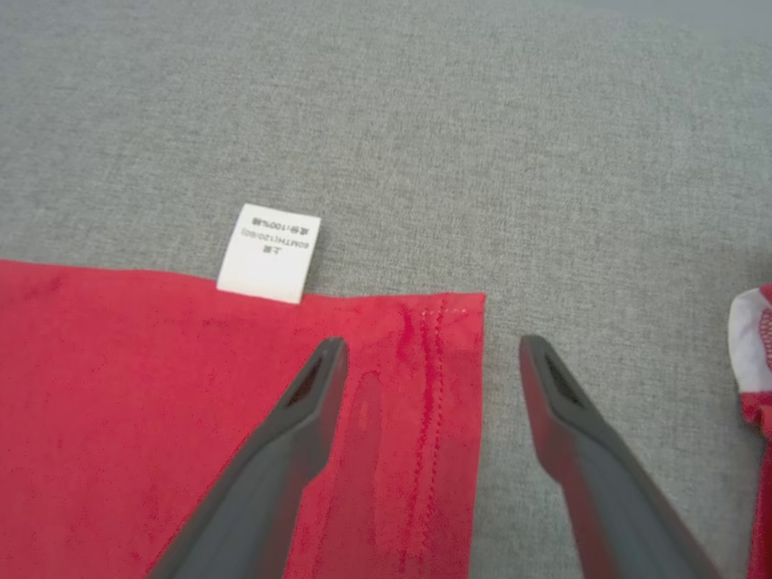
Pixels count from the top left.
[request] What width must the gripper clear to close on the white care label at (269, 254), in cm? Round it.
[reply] 3 cm.
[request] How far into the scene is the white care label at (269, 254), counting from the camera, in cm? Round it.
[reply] 14 cm.
